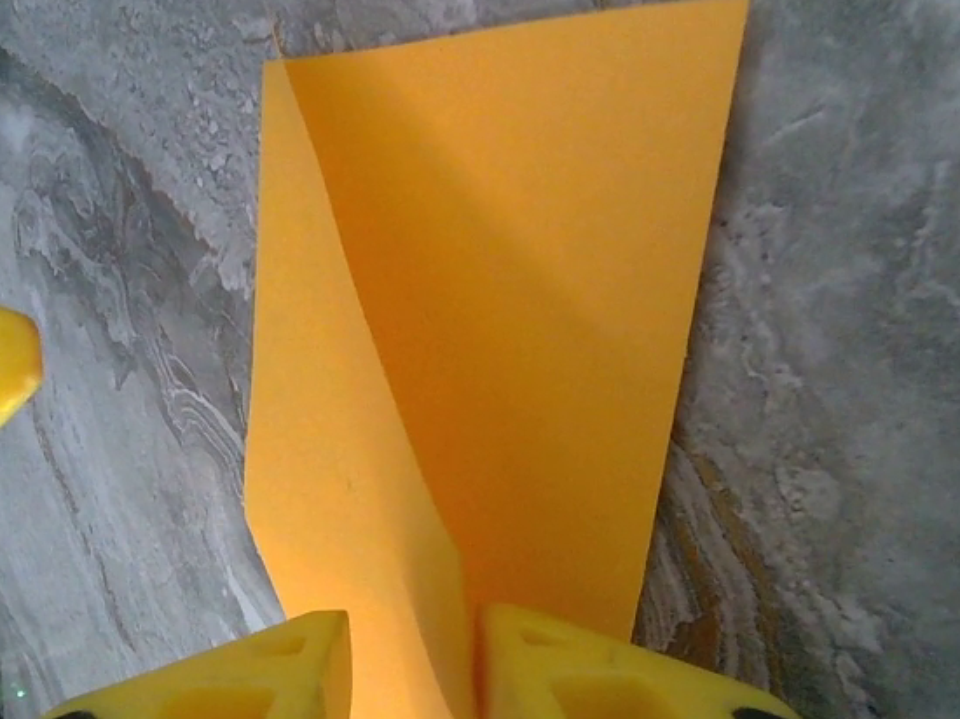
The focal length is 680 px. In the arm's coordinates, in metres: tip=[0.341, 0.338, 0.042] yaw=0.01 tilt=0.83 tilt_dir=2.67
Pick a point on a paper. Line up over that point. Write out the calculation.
Paper: pixel (484, 206)
Where the gripper would land: (506, 593)
Gap right in the picture ≈ -0.001 m
Gap up in the picture ≈ 0.060 m
Picture right, in the arm's axes = (cos(yaw), sin(yaw)) = (cos(0.01), sin(0.01)) = (1.000, 0.010)
Picture up, in the arm's axes = (-sin(yaw), cos(yaw)) = (-0.010, 1.000)
Move = gap right * picture right + gap up * picture up = -0.001 * (1.000, 0.010) + 0.060 * (-0.010, 1.000) = (-0.002, 0.060) m
Target = tip + move = (0.341, 0.338) + (-0.002, 0.060) = (0.339, 0.398) m
Length of the move = sqrt((-0.002)^2 + 0.060^2) = 0.060 m
Lined up already (within 0.02 m)? 0.060 >= 0.02, so no
